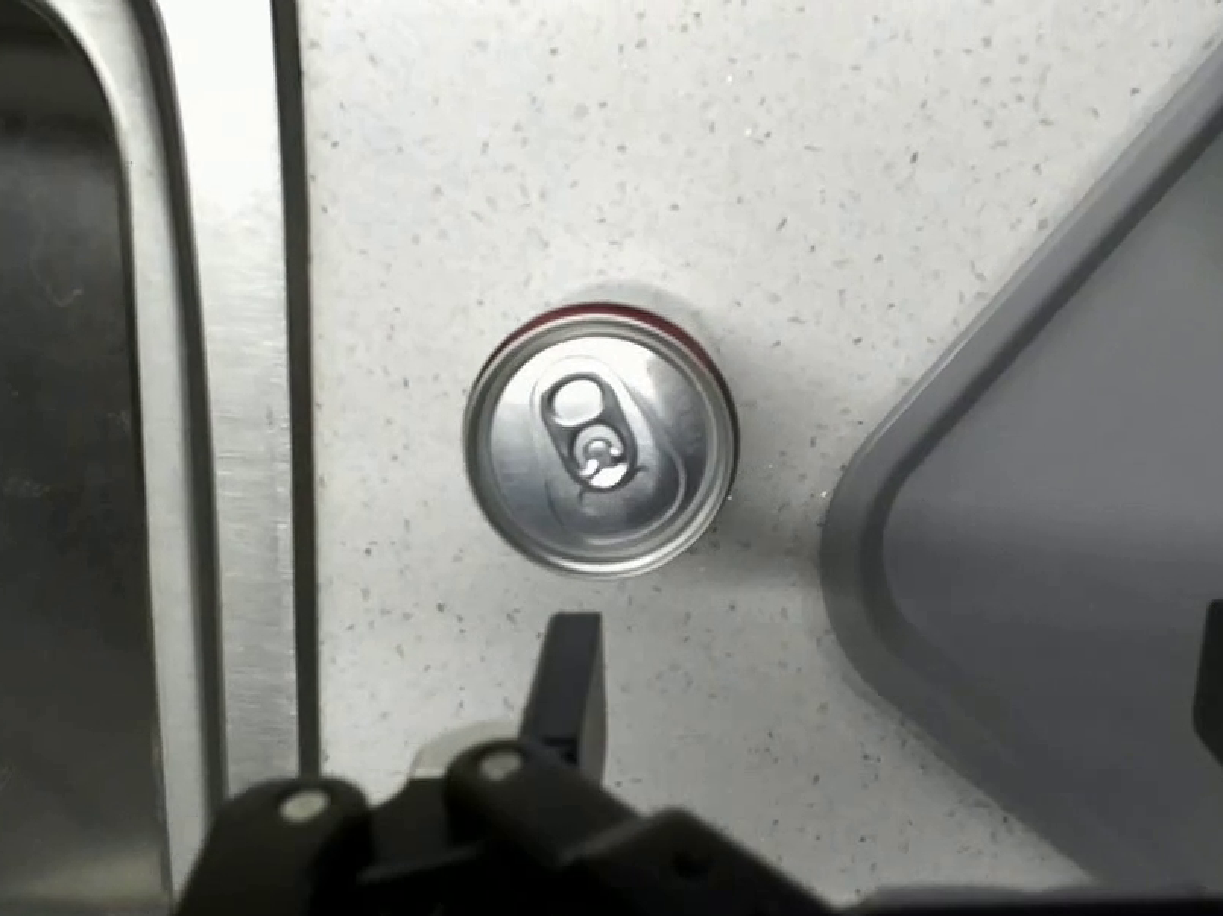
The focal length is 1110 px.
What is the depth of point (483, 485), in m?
0.221
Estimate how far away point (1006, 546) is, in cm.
33.6
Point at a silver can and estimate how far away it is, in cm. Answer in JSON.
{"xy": [599, 398], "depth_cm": 21.4}
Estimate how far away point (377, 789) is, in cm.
35.2
